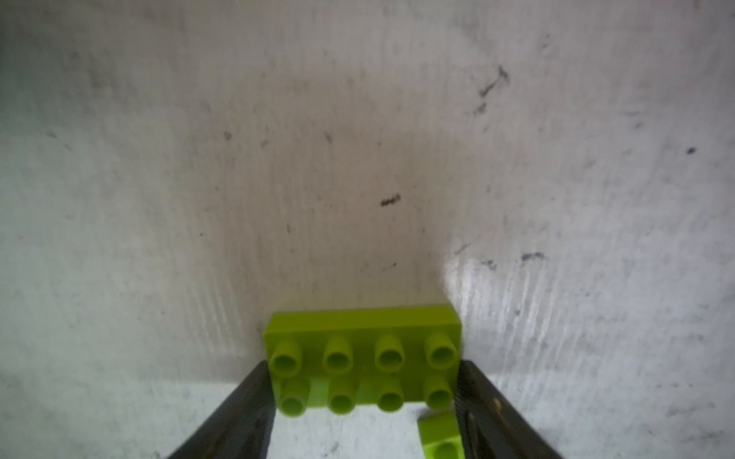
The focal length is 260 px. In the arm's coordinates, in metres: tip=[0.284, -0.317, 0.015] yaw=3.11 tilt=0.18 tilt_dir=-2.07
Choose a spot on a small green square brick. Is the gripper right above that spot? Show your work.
Small green square brick: pixel (440, 435)
Spot straight below the gripper: (366, 373)
Error right in the image ≈ 0.028 m
Error up in the image ≈ -0.023 m
Image right, in the arm's axes = (cos(yaw), sin(yaw)) = (cos(3.11), sin(3.11)) = (-1.000, 0.032)
Image up, in the arm's axes = (-sin(yaw), cos(yaw)) = (-0.032, -1.000)
Move = error right × image right + error up × image up = 0.028 × (-1.000, 0.032) + (-0.023) × (-0.032, -1.000) = (-0.027, 0.024) m
Goal = tip + move = (0.284, -0.317) + (-0.027, 0.024) = (0.257, -0.293) m
Distance to move = √((-0.027)² + 0.024²) = 0.036 m
Lined up (within 0.02 m)? 0.036 ≥ 0.02, so no
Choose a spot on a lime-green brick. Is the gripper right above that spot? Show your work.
Lime-green brick: pixel (350, 357)
Spot straight below the gripper: (366, 373)
Error right in the image ≈ -0.006 m
Error up in the image ≈ 0.018 m
Image right, in the arm's axes = (cos(yaw), sin(yaw)) = (cos(3.11), sin(3.11)) = (-1.000, 0.032)
Image up, in the arm's axes = (-sin(yaw), cos(yaw)) = (-0.032, -1.000)
Move = error right × image right + error up × image up = -0.006 × (-1.000, 0.032) + 0.018 × (-0.032, -1.000) = (0.005, -0.018) m
Goal = tip + move = (0.284, -0.317) + (0.005, -0.018) = (0.289, -0.335) m
Distance to move = √(0.005² + (-0.018)²) = 0.019 m
Lined up (within 0.02 m)? 0.019 < 0.02, so yes
